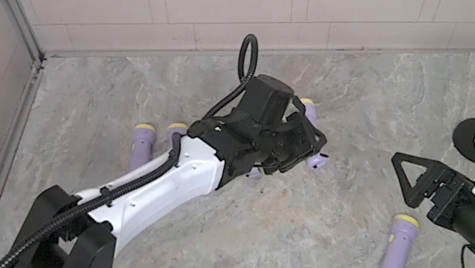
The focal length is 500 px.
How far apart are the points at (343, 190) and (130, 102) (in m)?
0.496
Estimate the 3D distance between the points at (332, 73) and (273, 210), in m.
0.381
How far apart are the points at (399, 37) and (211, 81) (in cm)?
47.1
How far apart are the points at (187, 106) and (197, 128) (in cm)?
47.8
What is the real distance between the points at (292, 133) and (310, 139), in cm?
3.0
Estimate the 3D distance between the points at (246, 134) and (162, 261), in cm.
36.1
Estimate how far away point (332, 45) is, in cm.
123.3
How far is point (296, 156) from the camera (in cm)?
75.3
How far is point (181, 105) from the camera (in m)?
1.109
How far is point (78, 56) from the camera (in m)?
1.208
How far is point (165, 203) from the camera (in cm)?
54.2
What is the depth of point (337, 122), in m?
1.087
